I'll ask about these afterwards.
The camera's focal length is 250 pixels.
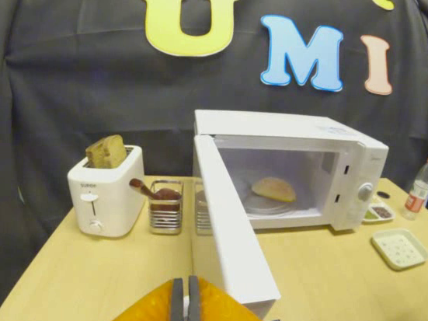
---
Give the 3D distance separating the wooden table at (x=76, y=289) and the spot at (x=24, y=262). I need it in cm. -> 57.8
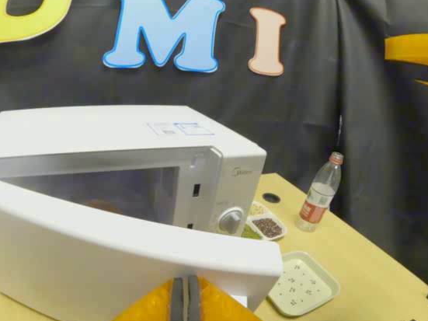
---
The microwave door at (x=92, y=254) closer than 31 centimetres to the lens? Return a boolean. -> true
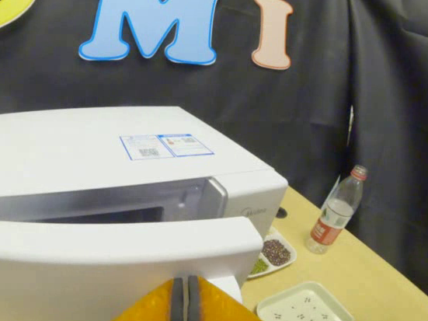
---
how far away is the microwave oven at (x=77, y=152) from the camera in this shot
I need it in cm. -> 20.9
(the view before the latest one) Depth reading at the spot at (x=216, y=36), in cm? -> 71.2
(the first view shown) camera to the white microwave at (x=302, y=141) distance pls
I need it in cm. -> 47.7
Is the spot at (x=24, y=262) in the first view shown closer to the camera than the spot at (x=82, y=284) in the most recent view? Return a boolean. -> false
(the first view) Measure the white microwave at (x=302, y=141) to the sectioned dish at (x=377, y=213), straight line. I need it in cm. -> 45.4
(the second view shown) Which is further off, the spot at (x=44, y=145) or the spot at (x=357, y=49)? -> spot at (x=357, y=49)
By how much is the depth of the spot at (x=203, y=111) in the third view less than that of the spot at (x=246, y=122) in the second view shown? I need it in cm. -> 20.4
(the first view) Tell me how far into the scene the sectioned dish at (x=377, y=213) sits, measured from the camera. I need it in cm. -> 65.3
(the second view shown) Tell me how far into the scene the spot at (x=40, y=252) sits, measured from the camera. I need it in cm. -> 13.9
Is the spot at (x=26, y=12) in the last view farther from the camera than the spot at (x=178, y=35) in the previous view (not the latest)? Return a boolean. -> false
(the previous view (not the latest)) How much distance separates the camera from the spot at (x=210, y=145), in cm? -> 33.2
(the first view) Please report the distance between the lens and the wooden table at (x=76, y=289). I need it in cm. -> 34.6
